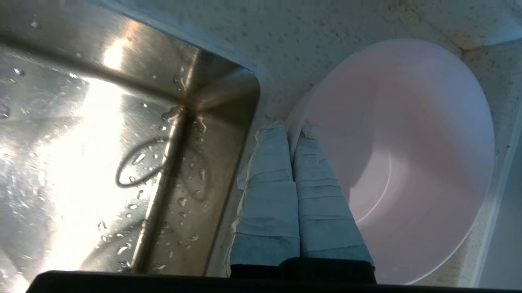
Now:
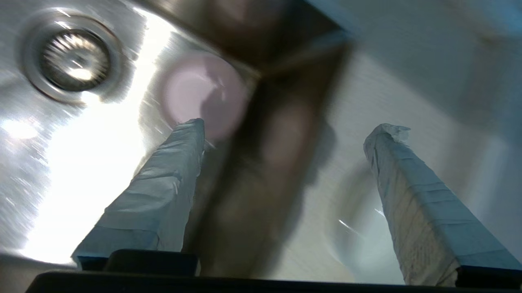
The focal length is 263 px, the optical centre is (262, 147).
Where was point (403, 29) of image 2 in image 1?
[342, 50]
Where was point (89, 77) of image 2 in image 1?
out of view
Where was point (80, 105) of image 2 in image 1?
out of view
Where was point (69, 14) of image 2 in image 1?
out of view
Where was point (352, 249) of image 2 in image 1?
out of view
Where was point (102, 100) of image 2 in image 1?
out of view
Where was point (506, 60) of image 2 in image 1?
[498, 76]
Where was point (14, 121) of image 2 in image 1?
out of view
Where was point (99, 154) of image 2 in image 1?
out of view
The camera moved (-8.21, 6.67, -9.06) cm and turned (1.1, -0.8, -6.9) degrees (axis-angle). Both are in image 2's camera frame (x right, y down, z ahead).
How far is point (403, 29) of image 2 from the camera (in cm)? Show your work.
Same point in image 1: (342, 50)
Lens distortion: small
Corrected for the turn = (342, 50) rotated by (-1.1, 0.8, 6.9) degrees = (356, 66)
Parallax in x = 356 - 403 = -47 px
Pixels from centre = 356 - 262 = 94 px
Depth = (focal length · move right - pixels from centre · move ahead) / parallax = (263 · (-8.21) - 94 · (-9.06)) / (-47) = (-2159.23 - (-851.64)) / (-47) = -1307.59 / (-47) = 27.8 cm
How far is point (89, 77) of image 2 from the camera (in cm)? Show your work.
Same point in image 1: out of view, so can't triangulate
Estimated depth ≈ 36.3 cm
